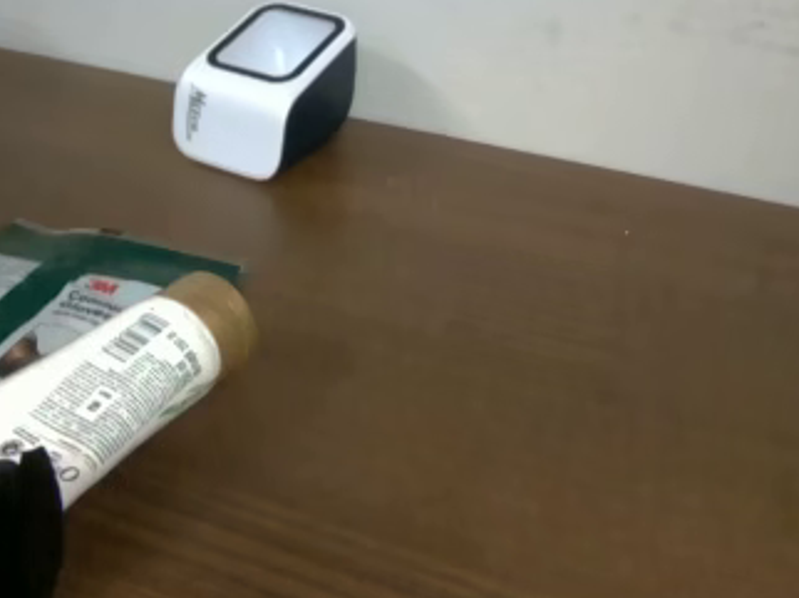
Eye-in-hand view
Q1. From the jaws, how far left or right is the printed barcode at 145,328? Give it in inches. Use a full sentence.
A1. The TCP must translate sideways to align with the printed barcode at 145,328, by 4.8 inches to the left.

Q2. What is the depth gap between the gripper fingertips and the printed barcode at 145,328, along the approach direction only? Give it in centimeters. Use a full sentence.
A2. The remaining forward travel before the fingers are even with the printed barcode at 145,328 is 20.5 centimeters.

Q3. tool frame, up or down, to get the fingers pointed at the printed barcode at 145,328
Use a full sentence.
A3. In the gripper's frame, pointing straight at the printed barcode at 145,328 requires the gripper to move down.

